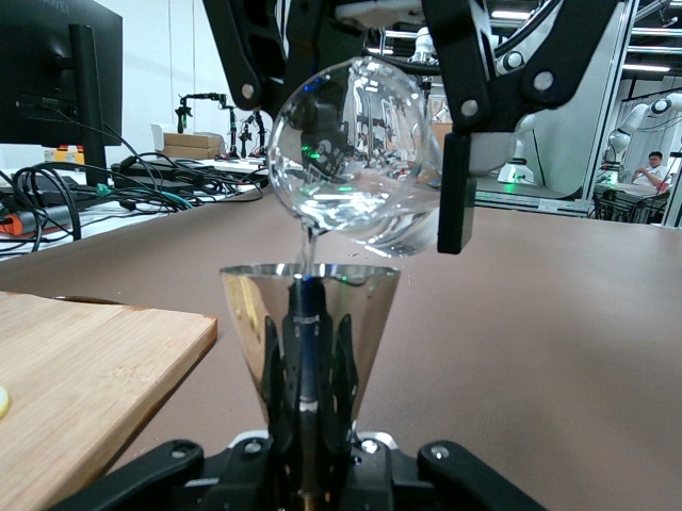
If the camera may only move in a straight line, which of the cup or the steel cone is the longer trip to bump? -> the cup
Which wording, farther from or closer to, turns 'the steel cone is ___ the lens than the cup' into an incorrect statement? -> farther from
